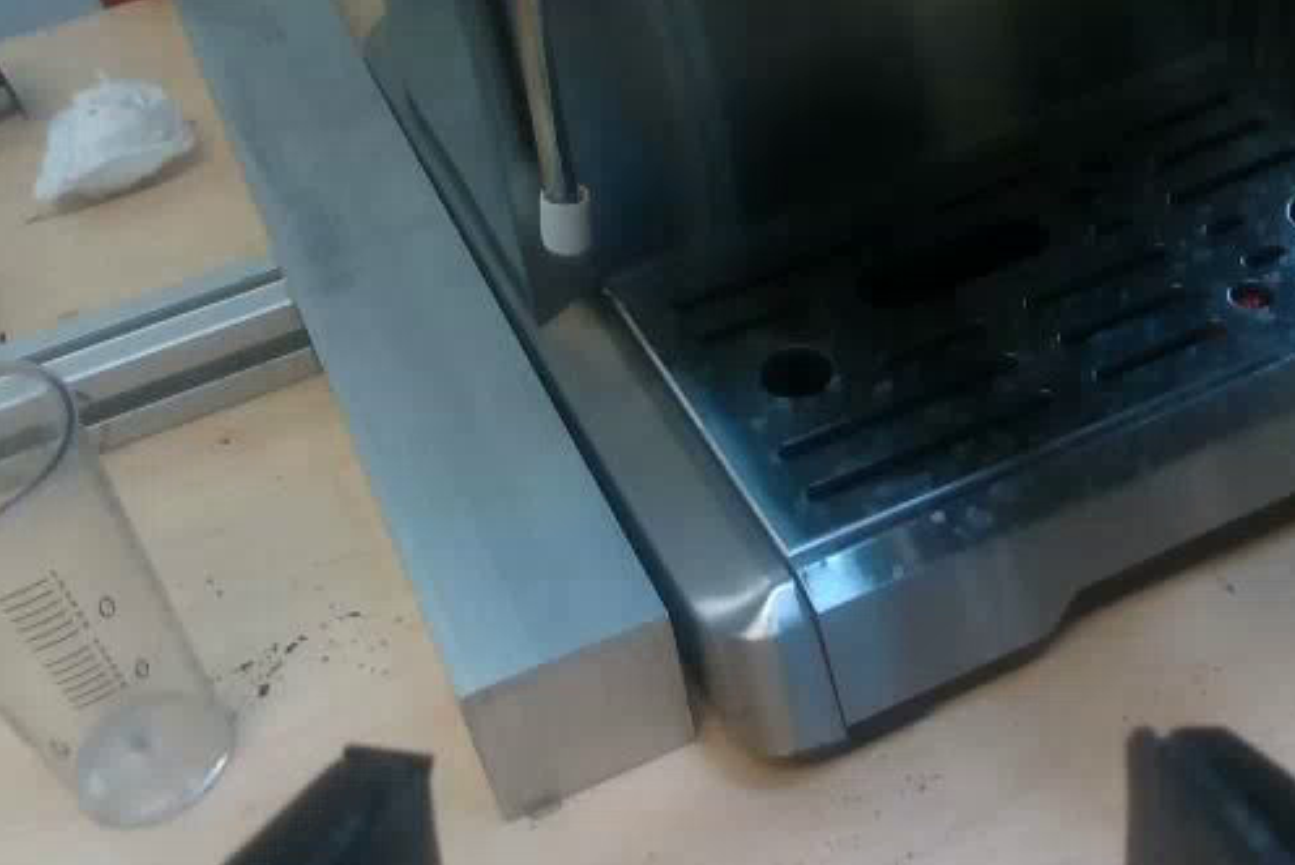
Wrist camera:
(1) Estimate depth: the white tissue near (x=121, y=129).
Solution: The camera is 22.1 inches from the white tissue near (x=121, y=129).
(2) length the white tissue near (x=121, y=129) please
Solution: It's about 2.1 inches long.
